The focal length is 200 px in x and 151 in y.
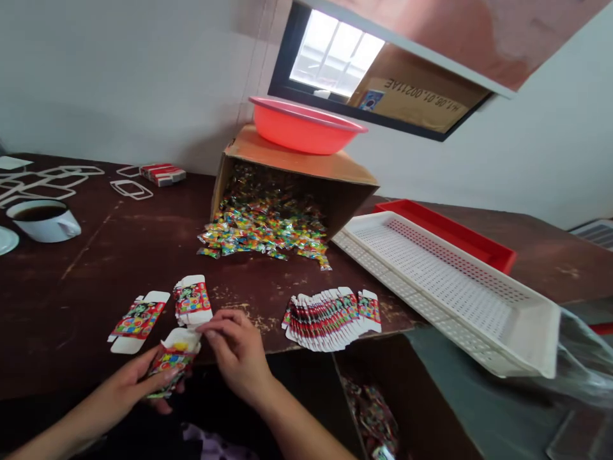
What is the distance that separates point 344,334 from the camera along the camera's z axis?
461 mm

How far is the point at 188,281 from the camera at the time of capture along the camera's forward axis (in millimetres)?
417

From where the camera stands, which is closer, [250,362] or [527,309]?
[250,362]

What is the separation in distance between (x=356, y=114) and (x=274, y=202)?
646 millimetres

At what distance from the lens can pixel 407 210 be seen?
1301mm

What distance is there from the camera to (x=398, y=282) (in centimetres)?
64.5

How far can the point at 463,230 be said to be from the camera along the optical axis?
46.74 inches

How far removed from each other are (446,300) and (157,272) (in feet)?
2.75

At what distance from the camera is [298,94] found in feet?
2.51

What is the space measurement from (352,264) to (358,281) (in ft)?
0.25

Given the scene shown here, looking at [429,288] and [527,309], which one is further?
[527,309]

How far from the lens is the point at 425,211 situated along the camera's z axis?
4.153ft

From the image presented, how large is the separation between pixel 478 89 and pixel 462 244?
0.89 metres

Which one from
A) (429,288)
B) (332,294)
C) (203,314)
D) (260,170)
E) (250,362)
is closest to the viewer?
(250,362)

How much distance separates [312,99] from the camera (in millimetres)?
791

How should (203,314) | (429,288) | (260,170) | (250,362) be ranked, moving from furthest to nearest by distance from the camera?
1. (260,170)
2. (429,288)
3. (203,314)
4. (250,362)

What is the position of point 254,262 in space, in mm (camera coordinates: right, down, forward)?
(-149, 123, 546)

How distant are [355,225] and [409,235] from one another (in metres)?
0.26

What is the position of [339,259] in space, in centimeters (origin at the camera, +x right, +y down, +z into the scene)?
(10.0, 12.9, 69.3)

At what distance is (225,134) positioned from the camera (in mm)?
700

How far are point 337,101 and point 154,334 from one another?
1.12 meters

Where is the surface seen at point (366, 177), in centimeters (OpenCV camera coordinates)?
(15.8, -19.6, 59.1)
